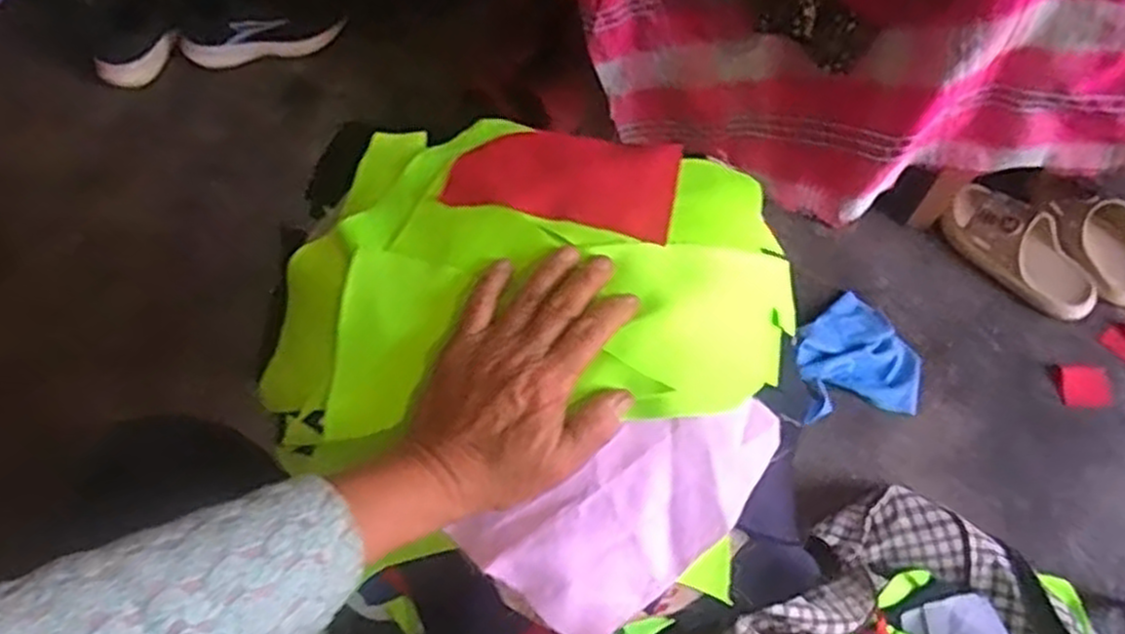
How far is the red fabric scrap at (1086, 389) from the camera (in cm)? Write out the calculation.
Edge pixels: (1056, 386), (1112, 386)
Physical size ≈ 6.8 cm
Apparent size = 1112 − 1056 = 56 px
Focal length ≈ 770 px
Depth = focal length × physical size ÷ apparent size = 770 × 6.8 ÷ 56 = 93.5 cm
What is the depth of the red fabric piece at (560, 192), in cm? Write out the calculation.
Edge pixels: (458, 158), (675, 198)
Physical size ≈ 14.1 cm
Apparent size = √((675 − 458)² + (198 − 158)²) = 221 px
Depth = focal length × physical size ÷ apparent size = 770 × 14.1 ÷ 221 = 49.1 cm
